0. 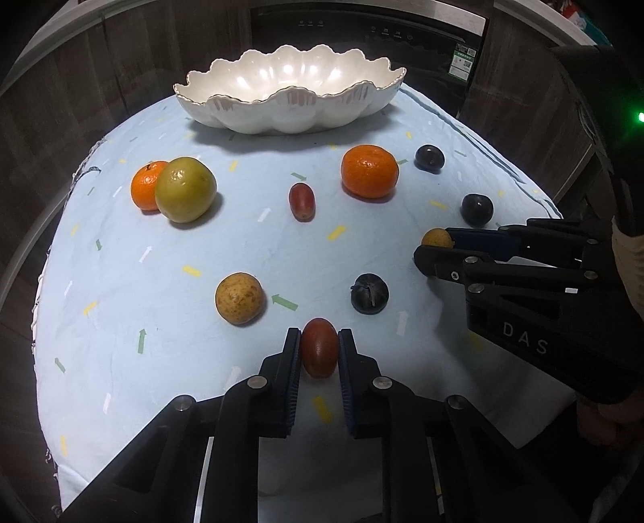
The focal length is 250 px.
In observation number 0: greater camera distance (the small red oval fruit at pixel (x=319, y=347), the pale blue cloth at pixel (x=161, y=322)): The pale blue cloth
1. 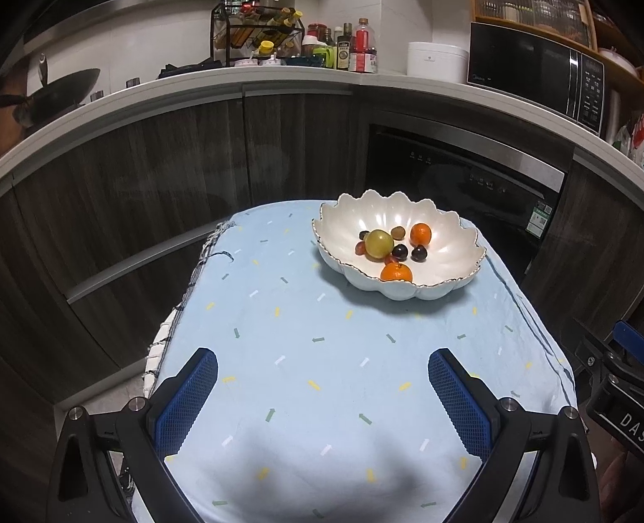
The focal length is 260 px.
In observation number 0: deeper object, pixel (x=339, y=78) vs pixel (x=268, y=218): Pixel (x=339, y=78)
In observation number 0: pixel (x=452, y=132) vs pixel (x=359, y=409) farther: Pixel (x=452, y=132)
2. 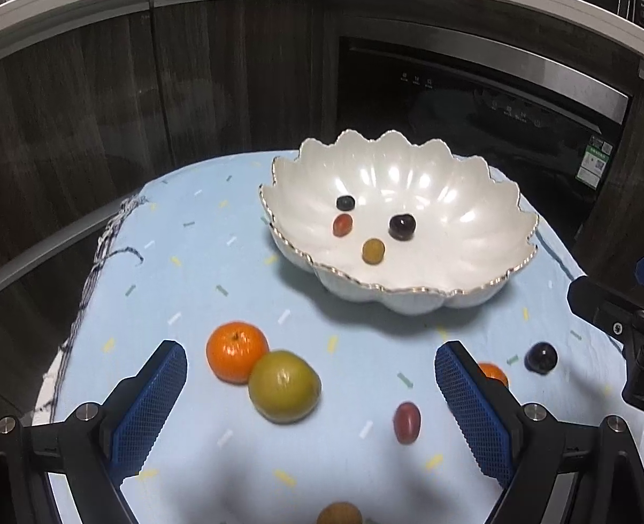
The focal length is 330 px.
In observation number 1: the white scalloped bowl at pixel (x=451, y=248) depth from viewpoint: 42.9 cm
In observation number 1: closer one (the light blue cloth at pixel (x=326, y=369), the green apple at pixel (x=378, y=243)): The light blue cloth
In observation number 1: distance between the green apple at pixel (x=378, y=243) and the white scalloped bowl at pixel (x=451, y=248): 15.2 cm
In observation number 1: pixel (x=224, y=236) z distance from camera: 47.2 cm
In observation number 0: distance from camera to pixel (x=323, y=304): 13.9 cm
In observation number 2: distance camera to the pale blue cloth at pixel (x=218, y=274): 30.9 cm
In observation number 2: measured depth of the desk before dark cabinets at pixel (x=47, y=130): 33.0 cm
